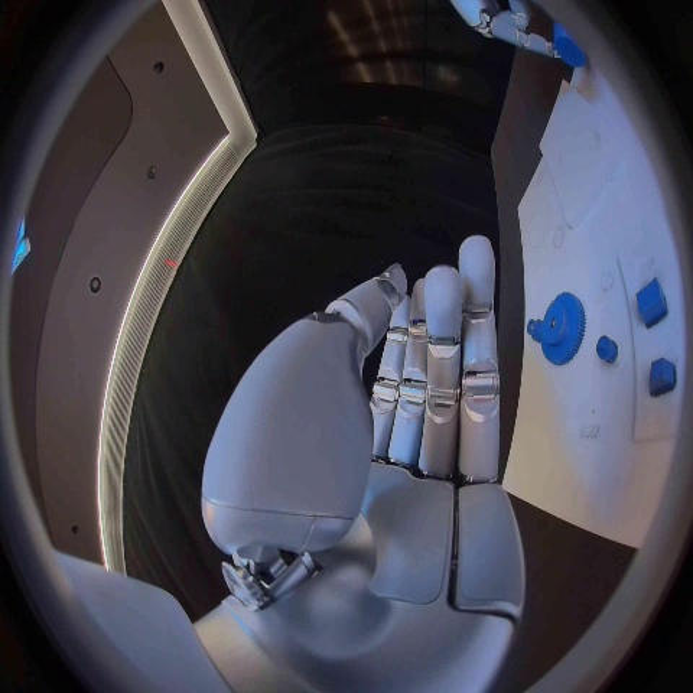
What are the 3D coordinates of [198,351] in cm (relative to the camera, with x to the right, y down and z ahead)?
(-67.9, 1.5, 73.2)

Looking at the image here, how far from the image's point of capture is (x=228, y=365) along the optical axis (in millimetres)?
672

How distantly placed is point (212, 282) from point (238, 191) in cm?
60.6

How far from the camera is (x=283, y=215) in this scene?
0.830m

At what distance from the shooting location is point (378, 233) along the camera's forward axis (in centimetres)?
68.7

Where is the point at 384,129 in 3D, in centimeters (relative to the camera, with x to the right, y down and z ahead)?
(20.6, -100.4, 84.6)

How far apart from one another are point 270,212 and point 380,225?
57.2cm

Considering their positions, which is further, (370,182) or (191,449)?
(370,182)

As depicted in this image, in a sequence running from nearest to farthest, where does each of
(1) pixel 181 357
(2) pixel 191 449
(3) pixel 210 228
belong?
(2) pixel 191 449 → (1) pixel 181 357 → (3) pixel 210 228

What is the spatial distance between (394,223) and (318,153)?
665mm

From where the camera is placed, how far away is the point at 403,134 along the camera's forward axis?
803mm

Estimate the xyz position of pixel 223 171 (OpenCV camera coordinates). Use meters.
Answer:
(-0.967, -1.086, 1.086)

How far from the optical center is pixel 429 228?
2.127 ft

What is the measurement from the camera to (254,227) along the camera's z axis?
2.821ft

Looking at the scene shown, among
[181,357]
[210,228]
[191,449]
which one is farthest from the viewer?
[210,228]

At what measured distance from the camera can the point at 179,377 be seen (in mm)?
720

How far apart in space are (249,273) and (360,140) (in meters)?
0.838

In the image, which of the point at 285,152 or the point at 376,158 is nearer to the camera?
the point at 376,158

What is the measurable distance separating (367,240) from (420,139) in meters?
0.650

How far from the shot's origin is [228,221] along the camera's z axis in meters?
0.948

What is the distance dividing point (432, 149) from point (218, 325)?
1.224m

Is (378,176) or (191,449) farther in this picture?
(378,176)

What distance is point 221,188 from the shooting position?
1110 mm
